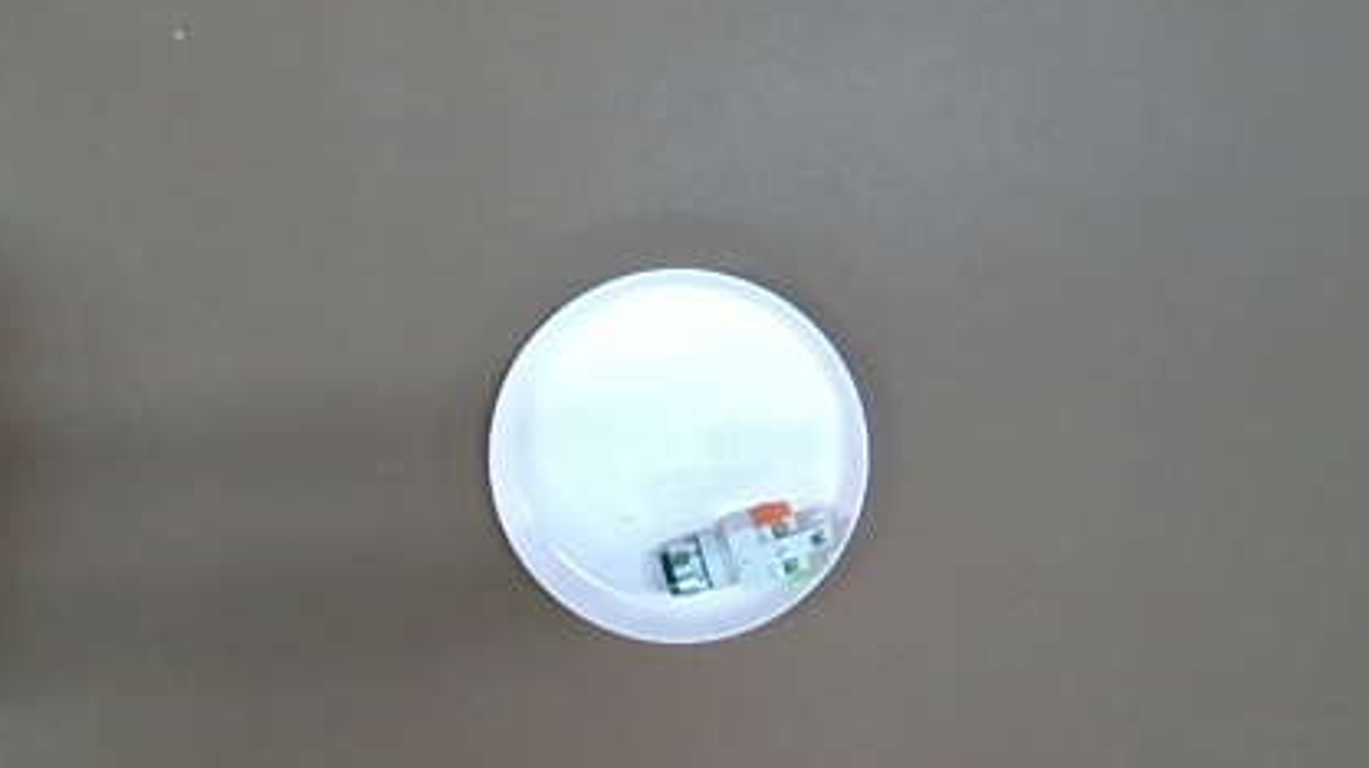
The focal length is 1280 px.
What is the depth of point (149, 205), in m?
0.63
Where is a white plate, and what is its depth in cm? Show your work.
Position in the image: (674, 402)
Endpoints: (490, 456), (865, 456)
Apparent span = 865 - 490 = 375 px
Actual span ≈ 18.3 cm
Depth = focal length * actual span / apparent span = 1280 * 18.3 / 375 = 62.5 cm
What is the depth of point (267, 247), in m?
0.63
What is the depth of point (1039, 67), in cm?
61.4
